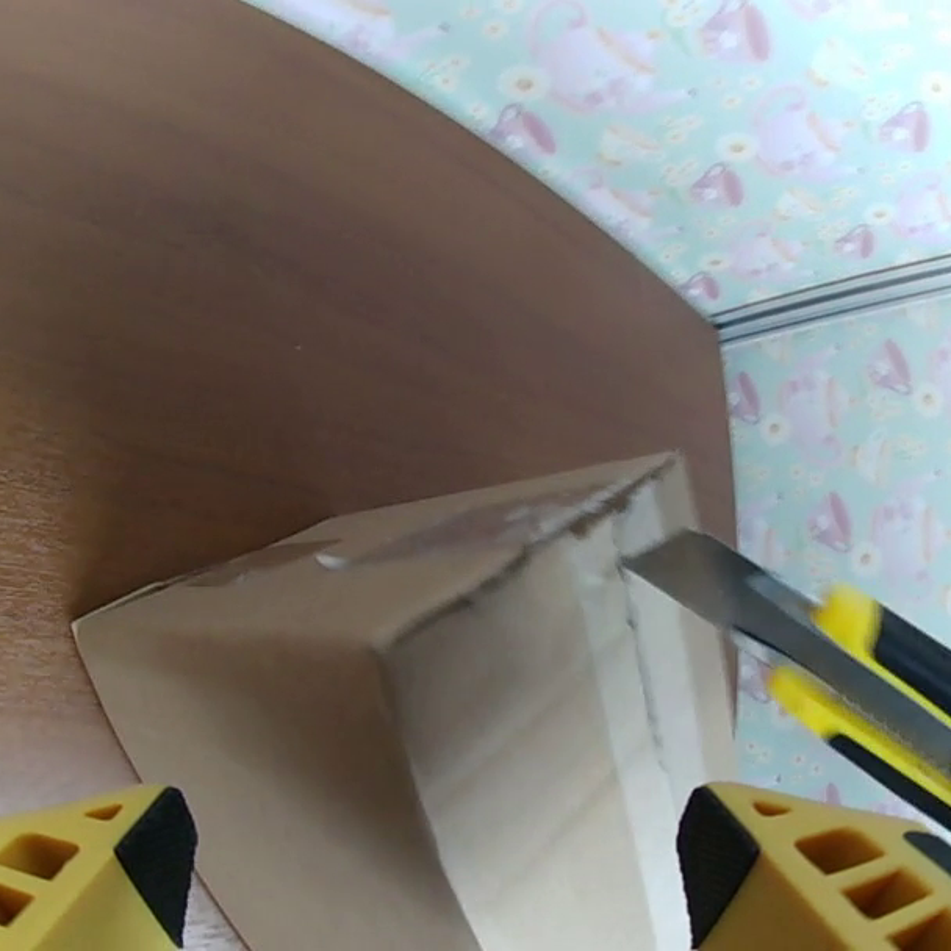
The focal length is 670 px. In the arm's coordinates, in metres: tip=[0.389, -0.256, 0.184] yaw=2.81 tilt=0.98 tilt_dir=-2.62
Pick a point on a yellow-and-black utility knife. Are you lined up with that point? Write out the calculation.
Yellow-and-black utility knife: pixel (928, 706)
Going straight down, the gripper lands at: (418, 805)
Offset right in the picture ≈ 0.070 m
Offset up in the picture ≈ 0.007 m
Picture right, in the arm's axes = (cos(yaw), sin(yaw)) = (cos(2.81), sin(2.81)) = (-0.946, 0.326)
Picture up, in the arm's axes = (-sin(yaw), cos(yaw)) = (-0.326, -0.946)
Move = offset right × picture right + offset up × picture up = 0.070 × (-0.946, 0.326) + 0.007 × (-0.326, -0.946) = (-0.069, 0.016) m
Goal = tip + move = (0.389, -0.256) + (-0.069, 0.016) = (0.320, -0.240) m
Length of the move = √((-0.069)² + 0.016²) = 0.071 m
Lined up (within 0.02 m)? 0.071 ≥ 0.02, so no
